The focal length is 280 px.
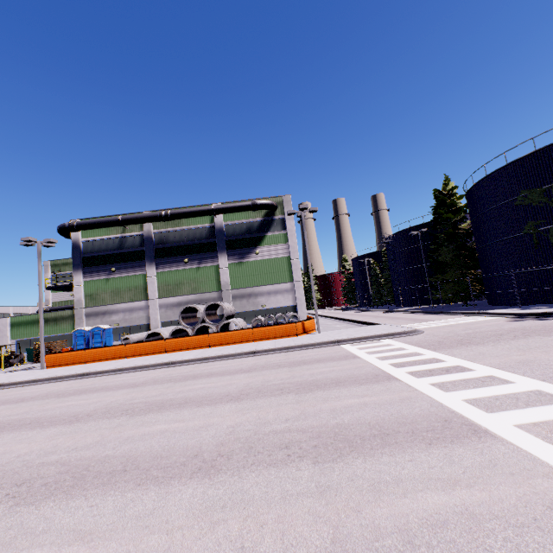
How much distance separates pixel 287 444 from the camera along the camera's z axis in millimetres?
5406

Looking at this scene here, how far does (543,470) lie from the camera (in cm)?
381

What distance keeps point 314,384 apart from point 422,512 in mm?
5804

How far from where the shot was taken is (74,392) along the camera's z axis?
12508 millimetres

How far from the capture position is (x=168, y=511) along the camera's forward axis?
3941 millimetres

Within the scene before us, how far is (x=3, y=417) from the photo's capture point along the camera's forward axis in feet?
32.3

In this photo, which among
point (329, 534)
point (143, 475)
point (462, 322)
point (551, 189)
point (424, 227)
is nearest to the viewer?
point (329, 534)

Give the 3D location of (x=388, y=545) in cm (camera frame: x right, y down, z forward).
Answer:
(120, 289, 297)

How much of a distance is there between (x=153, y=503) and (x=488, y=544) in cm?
428

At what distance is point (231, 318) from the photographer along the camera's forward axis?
90.9 ft

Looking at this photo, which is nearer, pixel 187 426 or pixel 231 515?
pixel 231 515

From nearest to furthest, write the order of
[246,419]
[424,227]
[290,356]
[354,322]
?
1. [246,419]
2. [290,356]
3. [354,322]
4. [424,227]

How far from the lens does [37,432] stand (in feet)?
25.9

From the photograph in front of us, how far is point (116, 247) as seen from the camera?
31141 millimetres

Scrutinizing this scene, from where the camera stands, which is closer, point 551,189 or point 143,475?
point 143,475

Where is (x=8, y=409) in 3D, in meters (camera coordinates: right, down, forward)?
(-10.71, 5.30, 11.04)

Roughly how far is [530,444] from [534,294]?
991 inches

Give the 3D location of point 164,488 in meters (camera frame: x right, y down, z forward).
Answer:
(-1.81, 3.44, 4.48)

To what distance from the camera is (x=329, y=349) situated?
15320 millimetres

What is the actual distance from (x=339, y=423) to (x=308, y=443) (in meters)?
1.02

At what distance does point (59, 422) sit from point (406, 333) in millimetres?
16837

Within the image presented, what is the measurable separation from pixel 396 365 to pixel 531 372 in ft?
12.3

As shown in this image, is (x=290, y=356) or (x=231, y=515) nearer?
(x=231, y=515)
